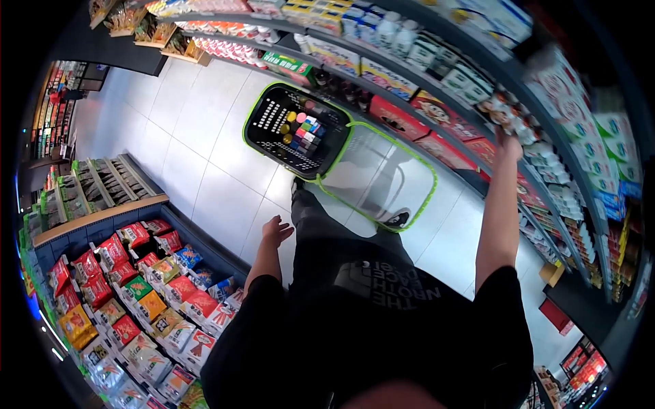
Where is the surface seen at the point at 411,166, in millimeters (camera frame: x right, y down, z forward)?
(471, -267, 1263)

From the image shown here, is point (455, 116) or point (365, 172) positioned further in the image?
point (365, 172)

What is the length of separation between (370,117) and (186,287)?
5.403 feet

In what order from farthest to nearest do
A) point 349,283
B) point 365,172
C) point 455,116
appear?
point 365,172 → point 455,116 → point 349,283

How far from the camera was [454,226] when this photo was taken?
133.0 centimetres

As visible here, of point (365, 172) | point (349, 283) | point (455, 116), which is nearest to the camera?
point (349, 283)

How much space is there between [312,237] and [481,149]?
74.0 centimetres

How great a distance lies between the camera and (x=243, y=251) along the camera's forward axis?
150.7 cm

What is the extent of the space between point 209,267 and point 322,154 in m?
1.257

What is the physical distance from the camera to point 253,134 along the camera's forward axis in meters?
1.005

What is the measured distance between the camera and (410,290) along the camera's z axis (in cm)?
31.0

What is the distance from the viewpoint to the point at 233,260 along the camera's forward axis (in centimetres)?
150.1

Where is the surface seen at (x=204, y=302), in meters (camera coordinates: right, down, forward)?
(-0.865, 0.615, 1.071)

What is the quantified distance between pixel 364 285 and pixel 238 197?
1.566 meters

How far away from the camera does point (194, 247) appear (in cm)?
136.0

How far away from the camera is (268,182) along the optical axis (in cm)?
162.8

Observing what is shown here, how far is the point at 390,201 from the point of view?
1.318 m

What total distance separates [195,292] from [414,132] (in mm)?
1665

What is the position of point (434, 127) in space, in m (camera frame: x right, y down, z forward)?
(0.424, -0.354, 0.801)

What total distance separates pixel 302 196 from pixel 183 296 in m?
1.071

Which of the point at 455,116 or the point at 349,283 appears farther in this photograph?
the point at 455,116

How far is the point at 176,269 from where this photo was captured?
1127 mm
